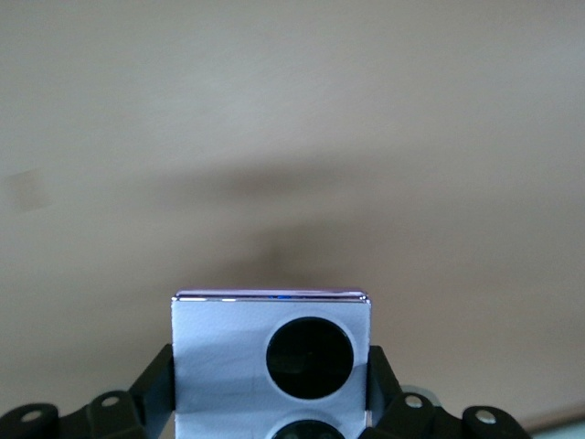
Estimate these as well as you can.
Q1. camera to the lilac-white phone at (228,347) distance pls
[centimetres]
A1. That's 12.7 centimetres.

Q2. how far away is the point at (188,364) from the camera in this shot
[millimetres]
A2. It's about 128 millimetres away.

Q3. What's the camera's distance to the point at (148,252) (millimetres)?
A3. 299 millimetres from the camera.

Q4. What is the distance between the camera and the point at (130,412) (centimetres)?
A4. Somewhere near 10.5 centimetres.

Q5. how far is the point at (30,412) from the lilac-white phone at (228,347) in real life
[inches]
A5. Somewhere around 2.3 inches.

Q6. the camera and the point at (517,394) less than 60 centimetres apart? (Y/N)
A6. Y

